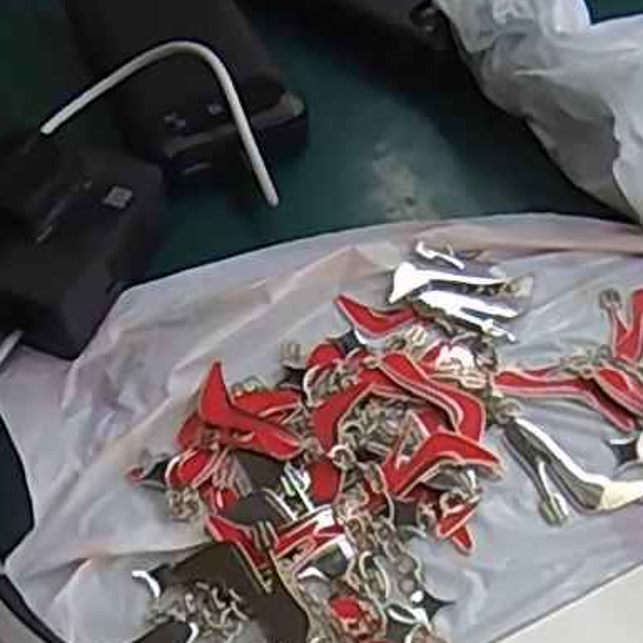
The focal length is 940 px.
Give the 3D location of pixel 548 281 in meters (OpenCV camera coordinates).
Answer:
(0.087, -0.015, 0.360)

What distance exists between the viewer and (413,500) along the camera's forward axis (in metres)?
0.302

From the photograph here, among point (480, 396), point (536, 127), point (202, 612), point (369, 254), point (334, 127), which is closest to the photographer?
point (202, 612)

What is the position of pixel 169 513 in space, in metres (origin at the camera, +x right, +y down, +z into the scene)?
(-0.049, 0.062, 0.308)

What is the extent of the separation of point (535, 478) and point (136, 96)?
8.70 inches

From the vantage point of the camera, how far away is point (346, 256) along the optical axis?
0.360m

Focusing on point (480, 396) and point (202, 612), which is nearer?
point (202, 612)

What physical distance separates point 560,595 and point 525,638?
18 mm

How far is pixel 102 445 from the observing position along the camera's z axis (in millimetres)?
309

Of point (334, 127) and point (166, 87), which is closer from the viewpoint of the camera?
point (166, 87)

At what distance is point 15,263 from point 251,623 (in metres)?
0.150

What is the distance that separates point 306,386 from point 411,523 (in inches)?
2.43

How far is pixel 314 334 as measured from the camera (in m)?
0.353

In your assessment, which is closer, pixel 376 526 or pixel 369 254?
pixel 376 526

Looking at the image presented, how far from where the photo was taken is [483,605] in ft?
0.946

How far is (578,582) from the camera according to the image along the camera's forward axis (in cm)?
29.1

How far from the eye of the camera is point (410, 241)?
369 mm

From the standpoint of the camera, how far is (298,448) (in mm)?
315

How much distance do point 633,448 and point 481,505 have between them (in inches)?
2.23

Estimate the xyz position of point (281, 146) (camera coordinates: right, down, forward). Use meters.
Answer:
(-0.017, -0.076, 0.403)

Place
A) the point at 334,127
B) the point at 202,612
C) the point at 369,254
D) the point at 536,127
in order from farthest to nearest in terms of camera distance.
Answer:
the point at 334,127
the point at 536,127
the point at 369,254
the point at 202,612

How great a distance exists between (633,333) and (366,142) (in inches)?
9.07

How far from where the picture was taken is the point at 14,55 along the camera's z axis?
992mm
